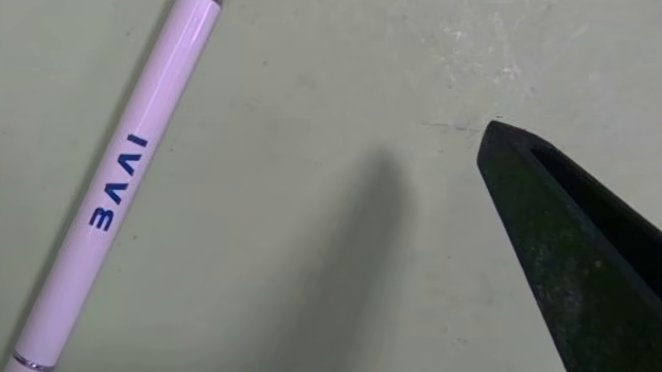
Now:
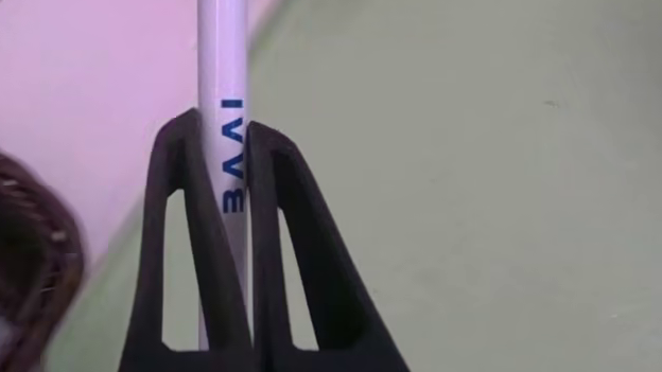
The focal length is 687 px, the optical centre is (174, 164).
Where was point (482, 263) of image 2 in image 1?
[551, 87]
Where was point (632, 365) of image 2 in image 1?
out of view
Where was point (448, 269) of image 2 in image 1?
[483, 112]
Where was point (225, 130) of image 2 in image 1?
moved
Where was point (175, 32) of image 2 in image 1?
out of view
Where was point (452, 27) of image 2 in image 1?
out of view
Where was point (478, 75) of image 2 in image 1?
out of view
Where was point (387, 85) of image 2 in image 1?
out of view
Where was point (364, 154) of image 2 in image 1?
out of view
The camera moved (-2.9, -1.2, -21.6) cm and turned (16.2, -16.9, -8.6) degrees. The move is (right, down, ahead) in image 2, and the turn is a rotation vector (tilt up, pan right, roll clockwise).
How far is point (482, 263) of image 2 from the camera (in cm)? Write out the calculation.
In image 1: (551, 87)
Lens distortion: small
With the camera's turn undone = (551, 87) rotated by (-16.2, 16.9, 8.6) degrees = (885, 382)
Shift in x = 885 − 482 = 403 px
Pixels from centre = 885 − 174 = 711 px
Depth = (focal length × move right − pixels from centre × move ahead) ÷ shift = (687 × (-2.9) − 711 × (-21.6)) ÷ 403 = (-1992.3 − (-15357.6)) ÷ 403 = 13365.3 ÷ 403 = 33.2 cm
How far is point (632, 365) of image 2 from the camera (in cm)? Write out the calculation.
In image 1: out of view, so can't triangulate
Depth by eye ≈ 30.5 cm
